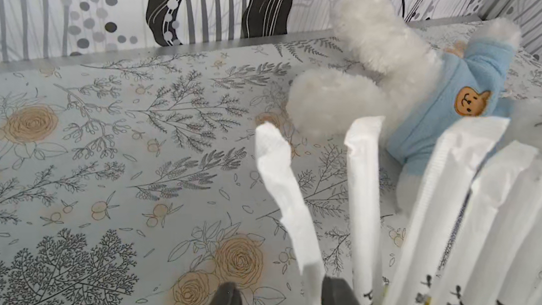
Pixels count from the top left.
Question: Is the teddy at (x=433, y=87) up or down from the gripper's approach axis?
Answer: down

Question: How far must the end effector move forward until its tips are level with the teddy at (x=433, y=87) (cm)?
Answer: 25.0

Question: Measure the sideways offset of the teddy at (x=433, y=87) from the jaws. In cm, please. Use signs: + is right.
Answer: 15.7

